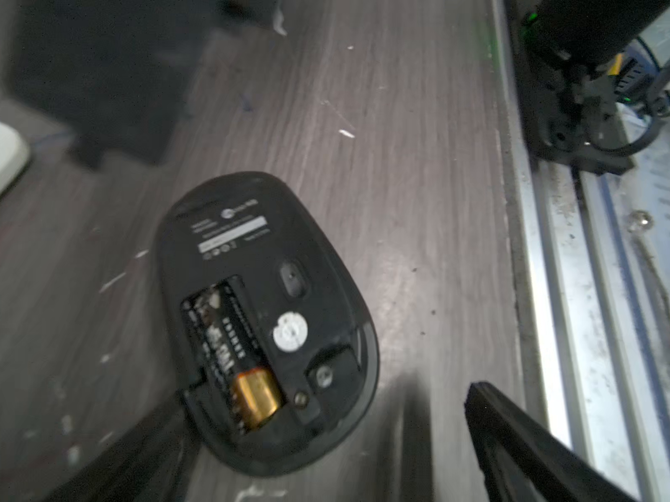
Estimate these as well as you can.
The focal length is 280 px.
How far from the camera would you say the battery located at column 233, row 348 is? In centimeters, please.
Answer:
roughly 8.6 cm
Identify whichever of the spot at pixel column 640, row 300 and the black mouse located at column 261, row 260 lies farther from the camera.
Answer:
the spot at pixel column 640, row 300
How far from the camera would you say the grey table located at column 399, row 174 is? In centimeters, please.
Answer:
roughly 15.0 cm
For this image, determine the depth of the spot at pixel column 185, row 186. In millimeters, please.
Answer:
roughly 122 mm
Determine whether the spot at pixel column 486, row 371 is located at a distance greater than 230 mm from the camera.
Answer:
no
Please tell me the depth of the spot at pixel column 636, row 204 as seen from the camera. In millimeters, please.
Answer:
roughly 178 mm
